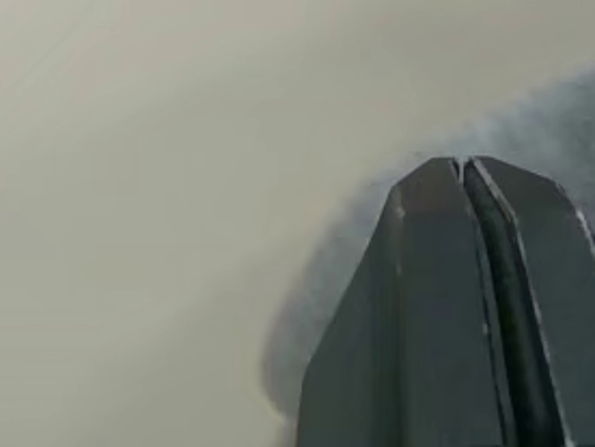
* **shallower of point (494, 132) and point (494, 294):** point (494, 294)
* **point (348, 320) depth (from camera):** 7.3 centimeters
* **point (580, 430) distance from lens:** 5.9 centimeters
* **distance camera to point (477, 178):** 8.4 centimeters
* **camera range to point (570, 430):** 5.9 centimeters
